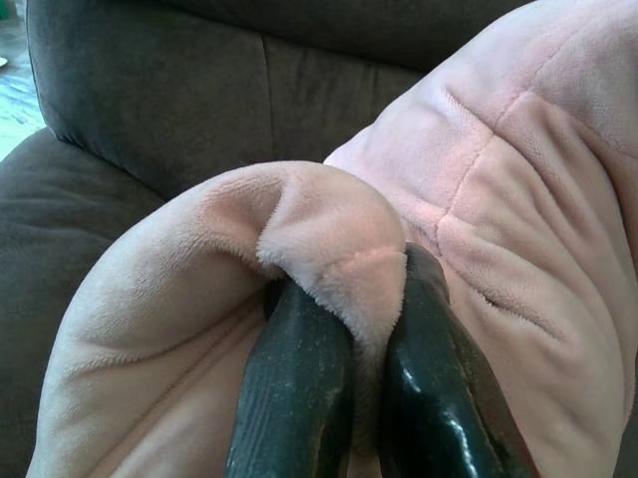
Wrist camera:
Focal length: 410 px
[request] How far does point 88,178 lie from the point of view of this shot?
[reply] The distance between the camera and point 88,178 comes out to 48.4 cm.
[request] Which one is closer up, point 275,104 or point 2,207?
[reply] Of point 2,207 and point 275,104, the one nearer the lens is point 2,207.
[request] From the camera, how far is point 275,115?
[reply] The distance between the camera and point 275,115 comes out to 53.3 cm.
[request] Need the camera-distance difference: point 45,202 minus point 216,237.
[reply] The offset in depth of point 45,202 relative to point 216,237 is 35.8 cm.
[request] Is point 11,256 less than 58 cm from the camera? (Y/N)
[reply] Y
